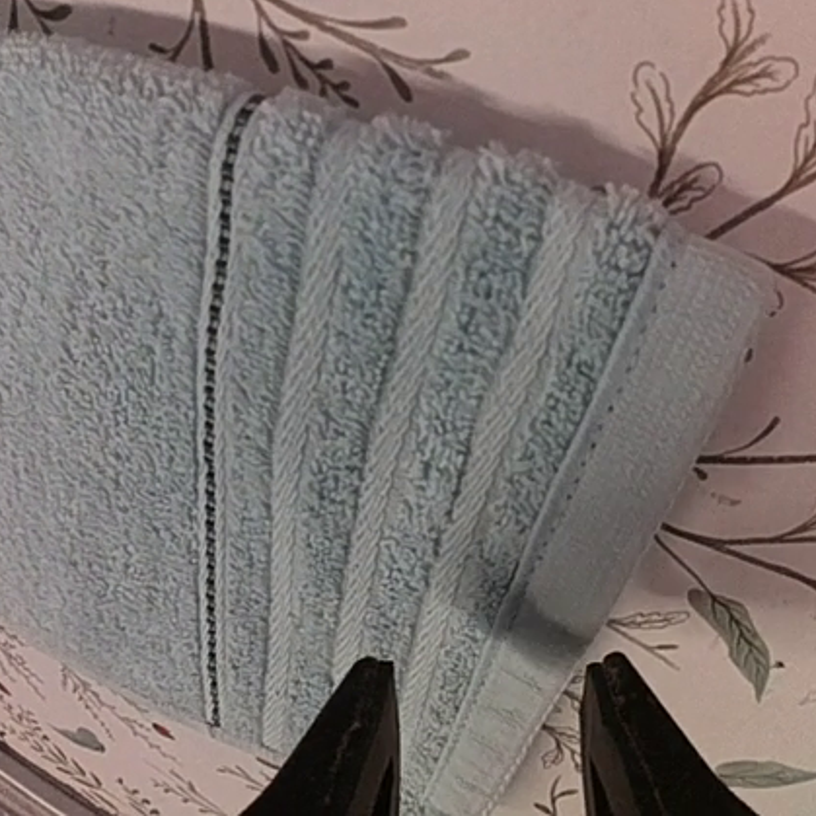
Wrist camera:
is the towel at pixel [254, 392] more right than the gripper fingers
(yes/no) no
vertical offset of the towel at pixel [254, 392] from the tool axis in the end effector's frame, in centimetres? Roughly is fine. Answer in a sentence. The TCP, moving up or down in the tool frame to center on the towel at pixel [254, 392], needs to go 4 centimetres up.
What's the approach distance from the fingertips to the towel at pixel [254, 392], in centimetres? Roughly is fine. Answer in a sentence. Measured along the approach axis, the fingertips are short of the towel at pixel [254, 392] by 2 centimetres.
